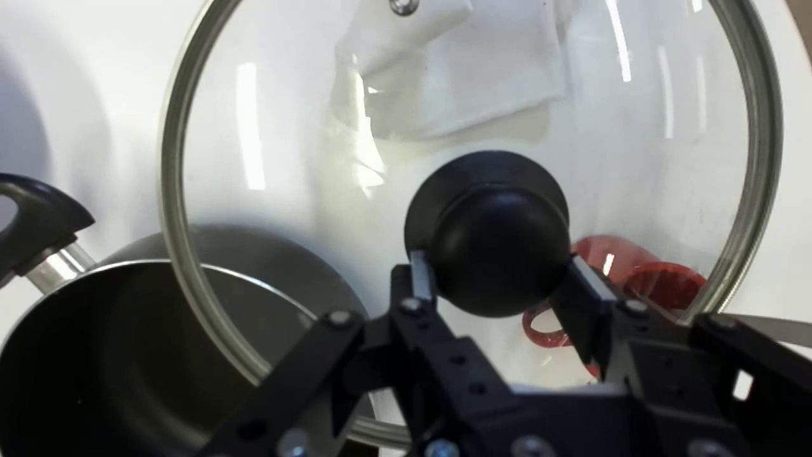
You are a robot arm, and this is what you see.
<question>Any idea how wide the dark knob is?</question>
<answer>Approximately 5.1 centimeters.</answer>
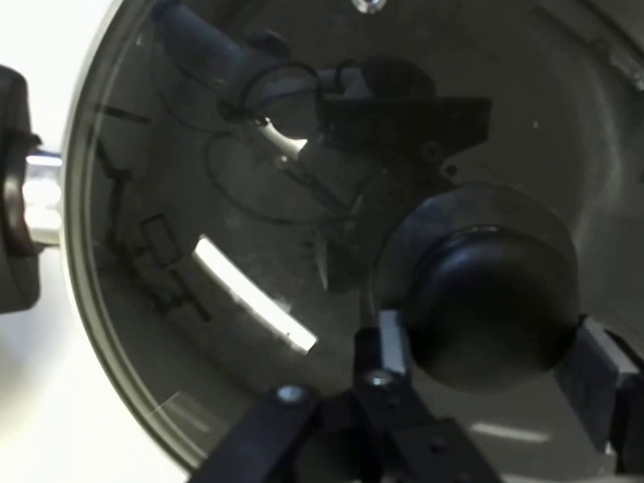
<question>Any idea how wide the dark round knob is?</question>
<answer>Approximately 4.5 centimeters.</answer>
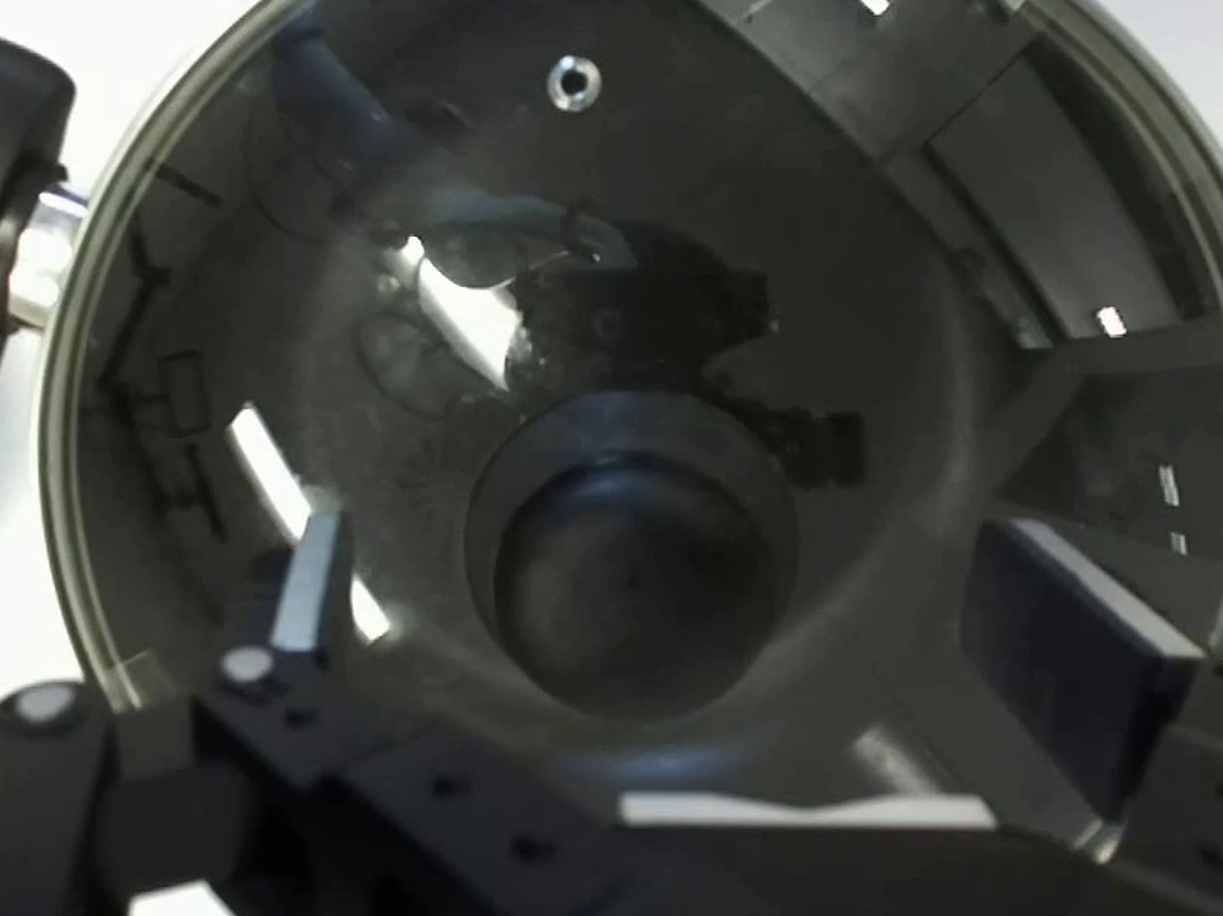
<question>Any idea how wide the knob is?</question>
<answer>Approximately 5.5 centimeters.</answer>
